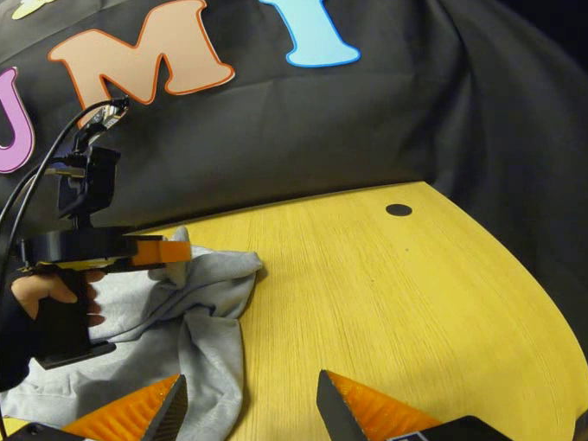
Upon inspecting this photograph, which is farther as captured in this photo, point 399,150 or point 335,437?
point 399,150

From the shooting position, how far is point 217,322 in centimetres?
30.7

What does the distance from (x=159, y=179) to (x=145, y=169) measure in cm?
4.4

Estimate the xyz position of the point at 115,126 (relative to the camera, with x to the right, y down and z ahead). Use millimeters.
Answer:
(-379, -258, 498)

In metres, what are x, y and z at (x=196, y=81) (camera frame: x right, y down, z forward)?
(-0.184, -0.343, 0.496)

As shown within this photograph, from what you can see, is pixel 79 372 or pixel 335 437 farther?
pixel 79 372

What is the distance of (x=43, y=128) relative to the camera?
429 millimetres

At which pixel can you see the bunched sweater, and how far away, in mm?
(202,350), 268 mm

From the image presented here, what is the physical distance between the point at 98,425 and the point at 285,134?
60.9 centimetres

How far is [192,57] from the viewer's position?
1.534ft

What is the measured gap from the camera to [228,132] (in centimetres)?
56.3

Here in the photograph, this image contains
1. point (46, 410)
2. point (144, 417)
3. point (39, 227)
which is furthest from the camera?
point (39, 227)

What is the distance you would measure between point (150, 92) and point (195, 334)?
54.4 cm

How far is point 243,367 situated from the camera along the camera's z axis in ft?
0.877

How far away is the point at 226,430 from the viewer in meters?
0.186

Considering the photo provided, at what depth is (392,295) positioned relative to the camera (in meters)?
0.349

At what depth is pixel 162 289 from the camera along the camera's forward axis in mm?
316

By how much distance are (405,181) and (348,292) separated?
445 millimetres
